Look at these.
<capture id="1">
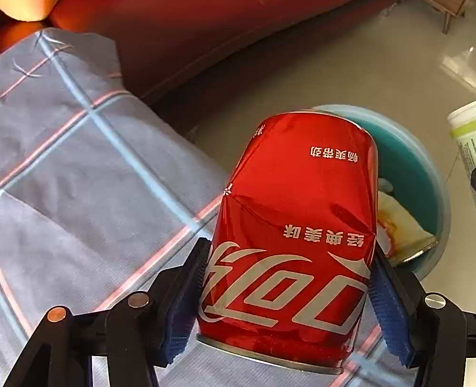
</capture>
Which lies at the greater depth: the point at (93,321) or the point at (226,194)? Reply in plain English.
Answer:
The point at (226,194) lies farther out.
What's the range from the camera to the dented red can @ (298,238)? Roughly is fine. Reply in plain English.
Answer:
It's about 90 mm away.
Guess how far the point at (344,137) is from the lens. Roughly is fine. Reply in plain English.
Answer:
The camera is 102 mm from the point at (344,137).
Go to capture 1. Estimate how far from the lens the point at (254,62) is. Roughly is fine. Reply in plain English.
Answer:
The point at (254,62) sits about 665 mm away.
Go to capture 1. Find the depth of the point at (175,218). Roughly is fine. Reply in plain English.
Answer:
It's 209 mm away.
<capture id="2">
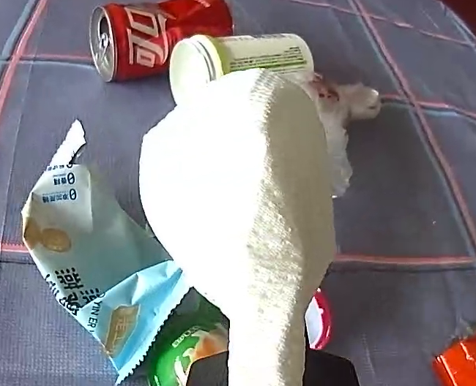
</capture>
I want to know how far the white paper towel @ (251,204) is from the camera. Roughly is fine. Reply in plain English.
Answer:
Looks like 86 mm.
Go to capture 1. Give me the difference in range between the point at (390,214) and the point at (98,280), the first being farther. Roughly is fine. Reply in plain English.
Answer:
Just about 112 mm.
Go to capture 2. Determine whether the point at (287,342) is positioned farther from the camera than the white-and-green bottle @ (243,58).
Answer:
nope
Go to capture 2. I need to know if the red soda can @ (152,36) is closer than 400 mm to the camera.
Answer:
yep
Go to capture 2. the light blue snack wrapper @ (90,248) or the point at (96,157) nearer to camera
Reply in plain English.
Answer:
It's the light blue snack wrapper @ (90,248).
